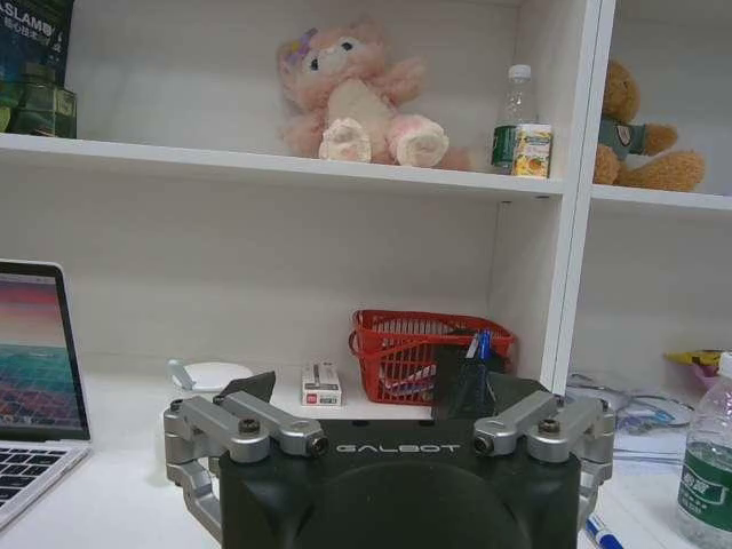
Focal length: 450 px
The image puts the surface at x=211, y=199 at a depth of 79 cm.
The estimated depth of the surface at x=342, y=49 from the camera is 67 cm.
The surface at x=61, y=221 has a depth from the camera of 78 cm.
The surface at x=570, y=154 has a depth from the camera of 58 cm.
